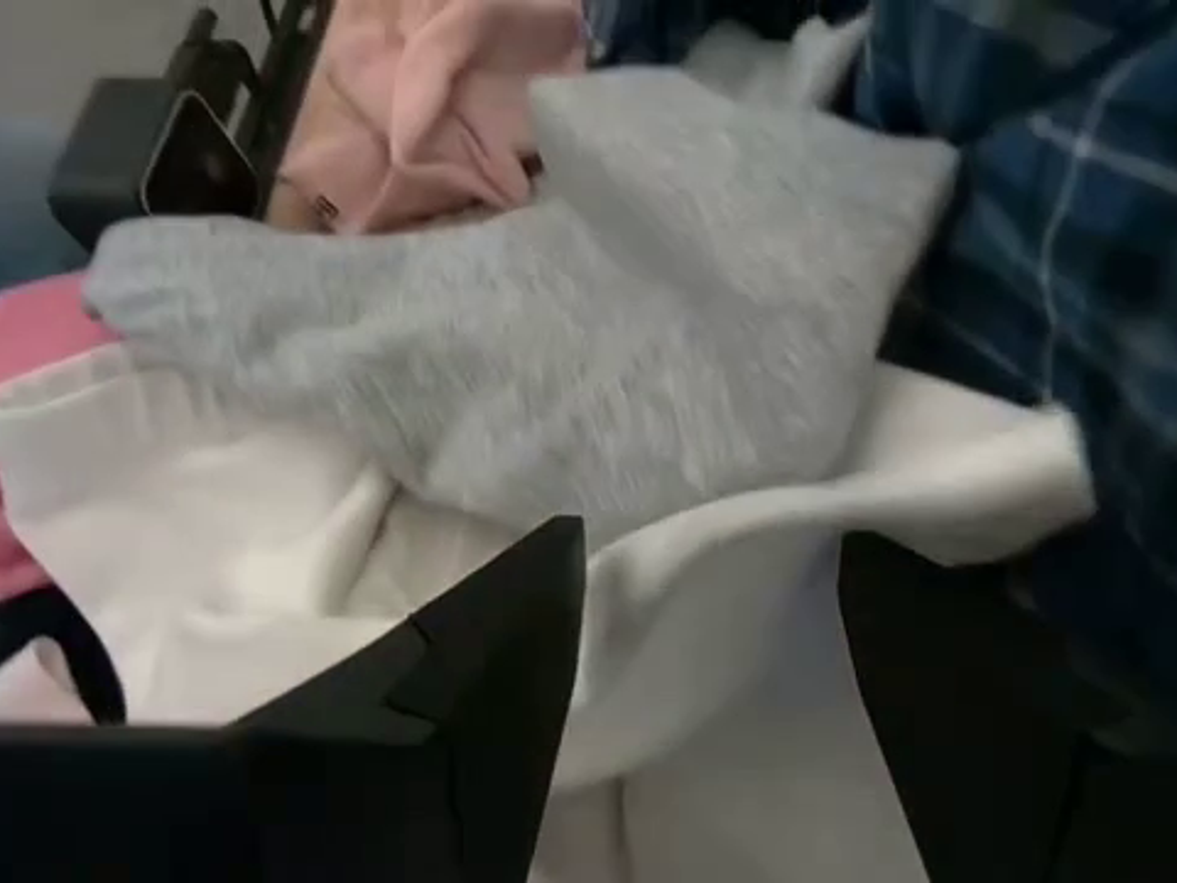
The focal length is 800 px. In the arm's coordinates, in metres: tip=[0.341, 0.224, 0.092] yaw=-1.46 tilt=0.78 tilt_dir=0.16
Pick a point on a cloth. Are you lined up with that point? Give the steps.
Cloth: pixel (28, 329)
Going straight down, the gripper lands at: (713, 581)
Offset right in the image ≈ -0.167 m
Offset up in the image ≈ 0.079 m
Image right, in the arm's axes = (cos(yaw), sin(yaw)) = (cos(-1.46), sin(-1.46)) = (0.111, -0.994)
Image up, in the arm's axes = (-sin(yaw), cos(yaw)) = (0.994, 0.111)
Move = offset right × image right + offset up × image up = -0.167 × (0.111, -0.994) + 0.079 × (0.994, 0.111) = (0.060, 0.175) m
Target = tip + move = (0.341, 0.224) + (0.060, 0.175) = (0.401, 0.399) m
Length of the move = √(0.060² + 0.175²) = 0.185 m
Lined up (within 0.02 m)? 0.185 ≥ 0.02, so no
